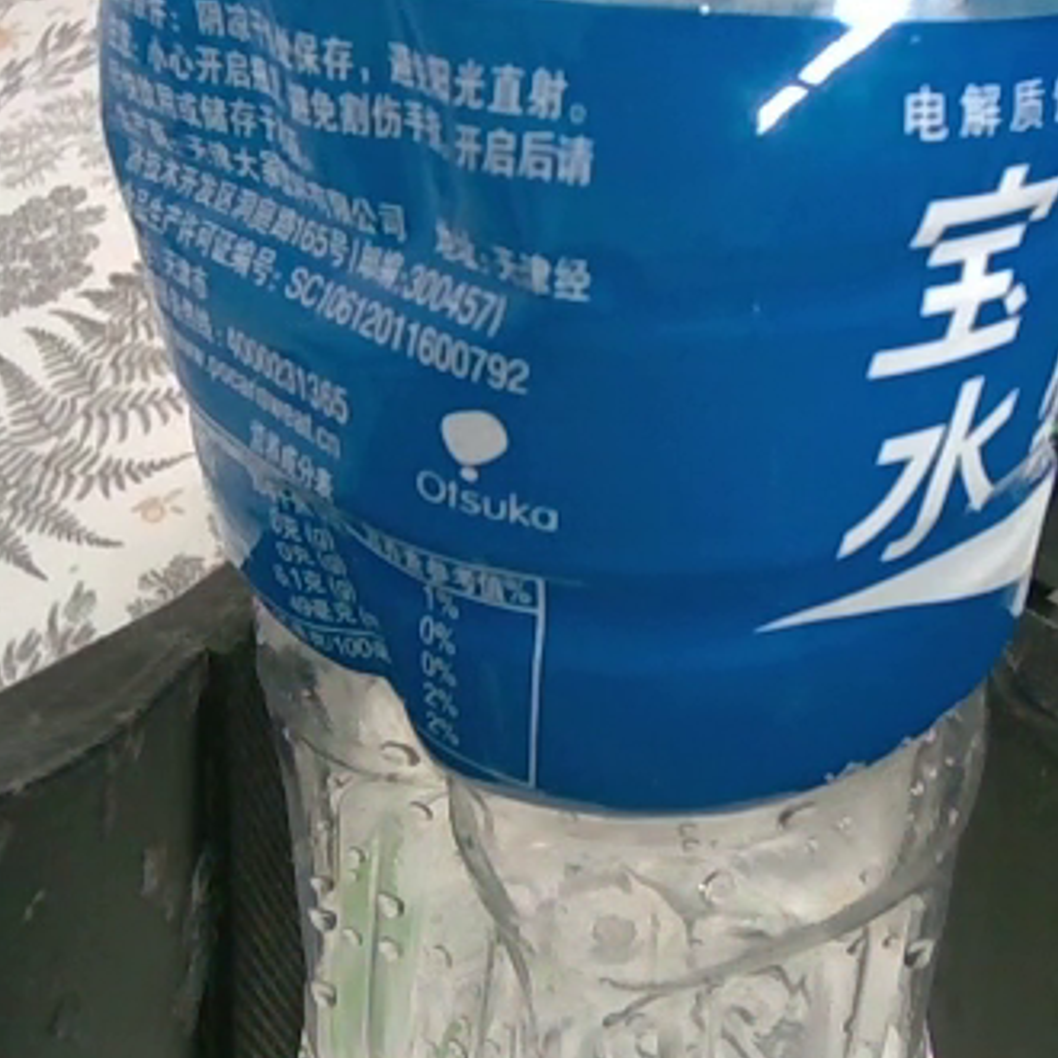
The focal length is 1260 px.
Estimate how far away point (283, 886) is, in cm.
11.5
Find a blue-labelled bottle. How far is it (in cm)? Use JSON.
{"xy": [626, 14], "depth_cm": 5.3}
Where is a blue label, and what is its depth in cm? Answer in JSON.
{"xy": [626, 344], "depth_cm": 5.8}
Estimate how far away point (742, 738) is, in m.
0.070
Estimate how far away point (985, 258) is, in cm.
6.2
